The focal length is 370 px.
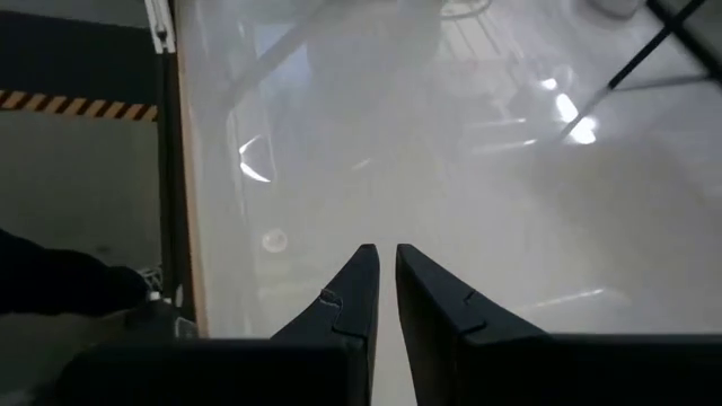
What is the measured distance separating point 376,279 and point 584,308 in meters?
0.314

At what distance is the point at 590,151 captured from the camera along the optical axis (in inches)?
16.40

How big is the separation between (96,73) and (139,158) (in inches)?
16.58

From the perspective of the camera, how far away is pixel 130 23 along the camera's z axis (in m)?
1.521

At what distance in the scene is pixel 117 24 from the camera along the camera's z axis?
4.941 feet

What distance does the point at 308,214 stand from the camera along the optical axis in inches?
12.76

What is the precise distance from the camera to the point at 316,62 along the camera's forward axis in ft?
1.393

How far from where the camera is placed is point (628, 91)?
1.589 ft

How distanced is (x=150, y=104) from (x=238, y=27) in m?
1.113

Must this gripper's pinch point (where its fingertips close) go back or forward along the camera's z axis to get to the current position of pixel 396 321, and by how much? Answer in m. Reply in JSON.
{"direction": "forward", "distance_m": 0.180}

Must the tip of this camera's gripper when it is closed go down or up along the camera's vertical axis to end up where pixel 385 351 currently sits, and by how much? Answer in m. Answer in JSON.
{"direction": "down", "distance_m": 0.094}

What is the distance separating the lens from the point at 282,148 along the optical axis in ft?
1.168

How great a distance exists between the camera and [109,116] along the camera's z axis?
4.356 feet

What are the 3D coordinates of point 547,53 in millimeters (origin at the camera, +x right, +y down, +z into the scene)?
(260, -204, 501)

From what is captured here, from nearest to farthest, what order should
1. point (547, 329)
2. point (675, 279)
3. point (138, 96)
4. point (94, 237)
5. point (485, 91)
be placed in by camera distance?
point (547, 329)
point (675, 279)
point (485, 91)
point (94, 237)
point (138, 96)

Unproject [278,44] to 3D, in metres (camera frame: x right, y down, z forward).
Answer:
(-0.095, -0.186, 0.431)

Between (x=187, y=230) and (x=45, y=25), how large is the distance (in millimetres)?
1747

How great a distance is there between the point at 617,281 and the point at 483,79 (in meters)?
0.268

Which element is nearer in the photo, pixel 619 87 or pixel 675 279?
pixel 675 279

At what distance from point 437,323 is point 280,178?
28.5 cm

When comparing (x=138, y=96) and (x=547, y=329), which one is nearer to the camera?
(x=547, y=329)

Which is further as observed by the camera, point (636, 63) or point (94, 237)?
point (94, 237)

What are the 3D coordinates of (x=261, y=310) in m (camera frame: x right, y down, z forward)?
(-0.074, 0.082, 0.277)

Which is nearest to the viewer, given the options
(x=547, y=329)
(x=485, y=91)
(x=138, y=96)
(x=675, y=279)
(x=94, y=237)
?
(x=547, y=329)

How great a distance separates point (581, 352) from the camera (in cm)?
3.5

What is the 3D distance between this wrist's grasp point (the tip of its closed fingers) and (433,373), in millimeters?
39

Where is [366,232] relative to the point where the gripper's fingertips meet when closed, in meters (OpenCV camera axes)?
(-0.004, 0.009, 0.214)
